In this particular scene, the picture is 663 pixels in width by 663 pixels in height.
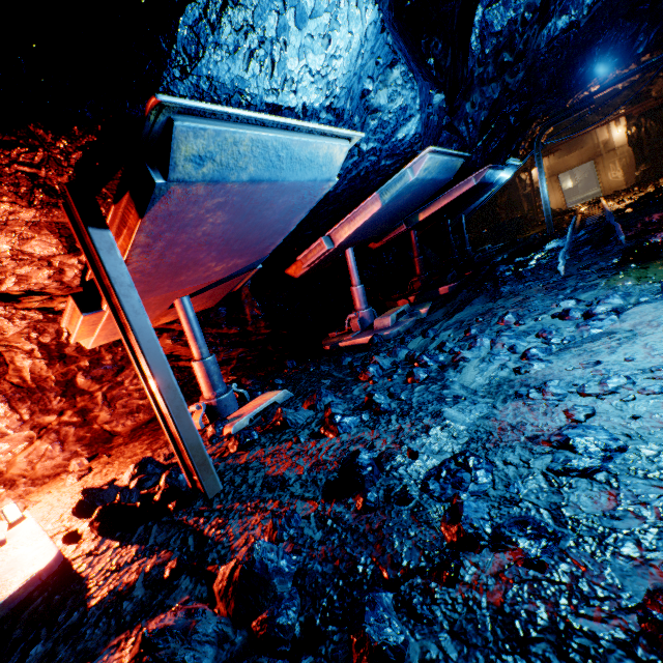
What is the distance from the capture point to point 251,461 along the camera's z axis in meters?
2.50

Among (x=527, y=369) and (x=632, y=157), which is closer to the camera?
(x=527, y=369)

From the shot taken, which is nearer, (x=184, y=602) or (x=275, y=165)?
(x=184, y=602)

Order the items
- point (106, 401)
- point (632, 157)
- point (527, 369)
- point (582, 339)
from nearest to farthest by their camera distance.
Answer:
point (527, 369)
point (582, 339)
point (106, 401)
point (632, 157)

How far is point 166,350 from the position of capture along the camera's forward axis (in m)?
5.76

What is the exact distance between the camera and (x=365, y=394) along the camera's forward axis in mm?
3127

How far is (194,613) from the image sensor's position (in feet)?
4.29

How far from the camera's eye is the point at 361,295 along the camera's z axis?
6164mm

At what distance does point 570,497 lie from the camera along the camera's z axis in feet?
4.41

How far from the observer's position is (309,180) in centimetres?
264

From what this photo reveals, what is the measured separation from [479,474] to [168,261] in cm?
252

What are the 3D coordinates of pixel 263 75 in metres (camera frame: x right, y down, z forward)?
(-0.38, -1.44, 1.86)

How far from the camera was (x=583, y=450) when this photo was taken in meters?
1.51

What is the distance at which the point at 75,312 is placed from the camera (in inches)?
111

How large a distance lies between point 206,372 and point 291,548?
8.15 ft

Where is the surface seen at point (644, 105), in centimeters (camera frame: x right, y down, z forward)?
(1495, -1080, 1581)

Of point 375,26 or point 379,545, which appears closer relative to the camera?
point 379,545

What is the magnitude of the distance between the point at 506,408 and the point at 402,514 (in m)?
1.09

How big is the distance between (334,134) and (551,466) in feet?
8.20

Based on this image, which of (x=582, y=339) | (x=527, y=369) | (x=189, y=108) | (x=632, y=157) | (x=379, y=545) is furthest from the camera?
(x=632, y=157)

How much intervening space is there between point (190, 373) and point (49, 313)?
2.18 meters

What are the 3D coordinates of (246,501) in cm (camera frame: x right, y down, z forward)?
(-52, 104, 203)

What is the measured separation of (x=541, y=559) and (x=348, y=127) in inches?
127
